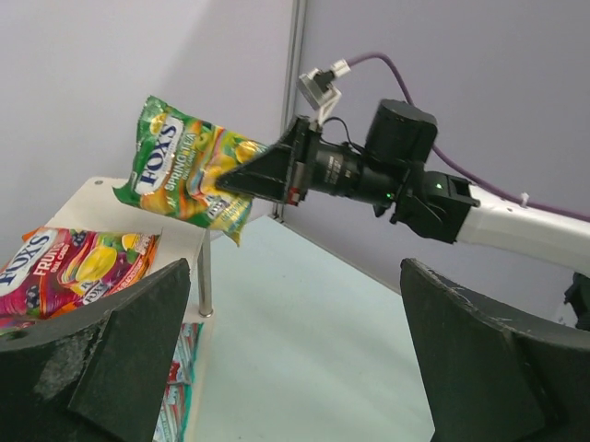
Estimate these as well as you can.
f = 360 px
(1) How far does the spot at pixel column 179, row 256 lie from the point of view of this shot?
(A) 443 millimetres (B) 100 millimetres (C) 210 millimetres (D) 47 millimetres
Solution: A
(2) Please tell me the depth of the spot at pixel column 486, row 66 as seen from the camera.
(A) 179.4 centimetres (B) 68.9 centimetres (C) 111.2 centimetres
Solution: B
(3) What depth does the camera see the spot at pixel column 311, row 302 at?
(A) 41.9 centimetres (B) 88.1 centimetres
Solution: B
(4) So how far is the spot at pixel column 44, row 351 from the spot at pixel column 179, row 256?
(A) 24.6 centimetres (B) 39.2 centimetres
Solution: B
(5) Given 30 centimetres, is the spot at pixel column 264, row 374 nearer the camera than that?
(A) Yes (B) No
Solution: B
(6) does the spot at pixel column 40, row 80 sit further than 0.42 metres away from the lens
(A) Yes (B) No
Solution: A
